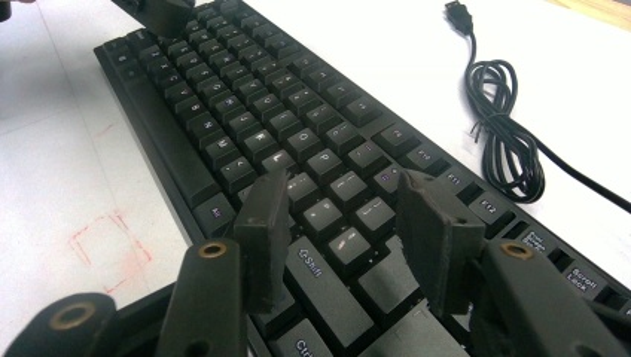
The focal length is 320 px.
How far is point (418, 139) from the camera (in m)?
0.171
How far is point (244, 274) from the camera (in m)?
0.074
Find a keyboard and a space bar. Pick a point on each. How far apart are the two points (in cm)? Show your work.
Keyboard: pixel (244, 109), depth ≈ 19.3 cm
Space bar: pixel (198, 186), depth ≈ 16.1 cm
Offset in the image plane ≈ 4.8 cm
Depth offset = 19.3 - 16.1 = 3.2 cm
Straight-line distance = √(offset in the image plane² + depth offset²) = √(4.8² + 3.2²) = 5.8 cm
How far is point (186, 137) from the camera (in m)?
0.184
